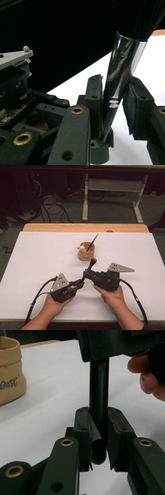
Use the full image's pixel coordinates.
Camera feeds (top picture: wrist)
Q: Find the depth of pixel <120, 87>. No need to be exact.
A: Pixel <120, 87> sits about 3 inches away.
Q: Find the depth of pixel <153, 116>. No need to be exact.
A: Pixel <153, 116> sits about 3 inches away.
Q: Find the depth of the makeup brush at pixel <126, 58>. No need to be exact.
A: The makeup brush at pixel <126, 58> sits about 3 inches away.
